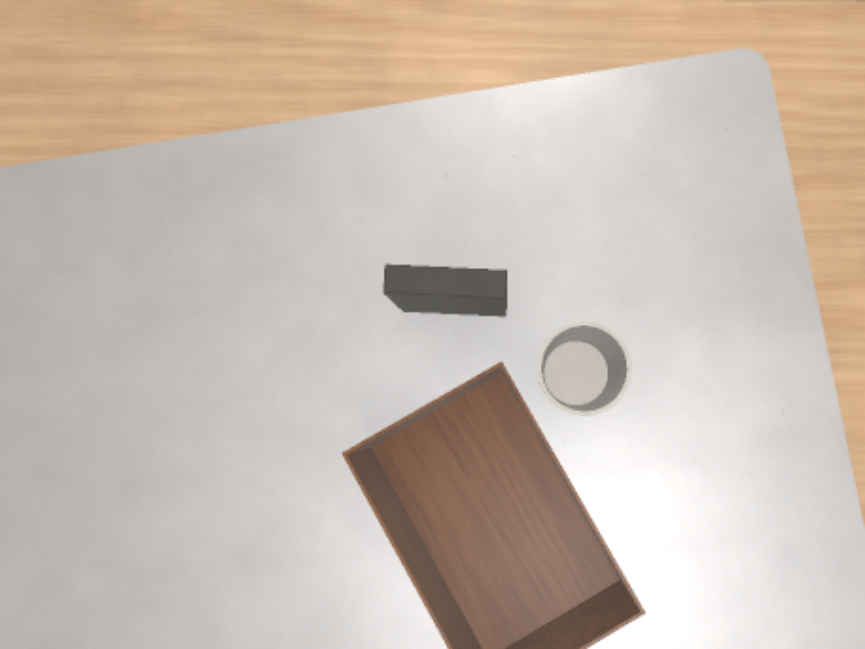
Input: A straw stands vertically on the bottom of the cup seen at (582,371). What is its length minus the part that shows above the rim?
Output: 5.6 cm
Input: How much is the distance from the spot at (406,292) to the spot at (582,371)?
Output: 12.2 cm
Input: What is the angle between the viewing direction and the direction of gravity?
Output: 7 degrees
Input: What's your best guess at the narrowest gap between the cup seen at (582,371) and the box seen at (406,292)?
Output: 2.6 cm
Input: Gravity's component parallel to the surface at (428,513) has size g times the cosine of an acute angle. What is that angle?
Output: 90 degrees
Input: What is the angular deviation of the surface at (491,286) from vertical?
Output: 89 degrees
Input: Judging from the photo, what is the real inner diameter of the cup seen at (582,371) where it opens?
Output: 4.1 cm
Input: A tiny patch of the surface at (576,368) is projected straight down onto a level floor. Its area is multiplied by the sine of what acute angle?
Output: 90 degrees
